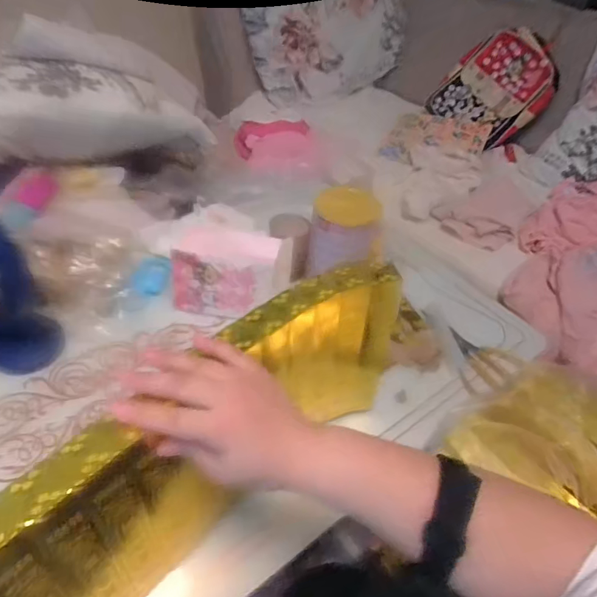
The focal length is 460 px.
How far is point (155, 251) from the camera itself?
772 mm

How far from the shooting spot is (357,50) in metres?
1.55

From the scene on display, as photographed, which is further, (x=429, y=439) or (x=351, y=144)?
(x=351, y=144)

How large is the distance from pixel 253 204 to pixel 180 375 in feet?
2.04

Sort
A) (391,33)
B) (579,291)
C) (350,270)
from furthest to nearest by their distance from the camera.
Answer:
1. (391,33)
2. (579,291)
3. (350,270)

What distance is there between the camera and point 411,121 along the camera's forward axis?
4.778 ft

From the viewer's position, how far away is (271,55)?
4.816ft

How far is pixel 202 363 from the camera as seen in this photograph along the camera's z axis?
1.164 feet

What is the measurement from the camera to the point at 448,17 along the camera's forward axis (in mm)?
1565

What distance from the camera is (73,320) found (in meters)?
0.63

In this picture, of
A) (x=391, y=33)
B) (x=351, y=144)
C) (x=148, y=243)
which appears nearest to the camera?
(x=148, y=243)

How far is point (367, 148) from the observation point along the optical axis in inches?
55.25

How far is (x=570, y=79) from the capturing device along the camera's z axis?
4.778ft

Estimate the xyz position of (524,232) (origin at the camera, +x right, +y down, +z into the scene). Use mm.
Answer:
(581, -170, 1178)

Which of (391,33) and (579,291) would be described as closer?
(579,291)

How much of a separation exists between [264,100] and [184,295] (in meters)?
1.07

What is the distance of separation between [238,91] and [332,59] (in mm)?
334

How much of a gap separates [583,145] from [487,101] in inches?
12.89

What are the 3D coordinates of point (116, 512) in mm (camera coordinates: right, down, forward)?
(-136, 160, 342)

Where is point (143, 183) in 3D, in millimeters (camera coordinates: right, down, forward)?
(-347, -258, 1024)

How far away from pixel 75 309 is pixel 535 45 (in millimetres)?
1555

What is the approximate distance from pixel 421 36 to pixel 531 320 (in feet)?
3.79
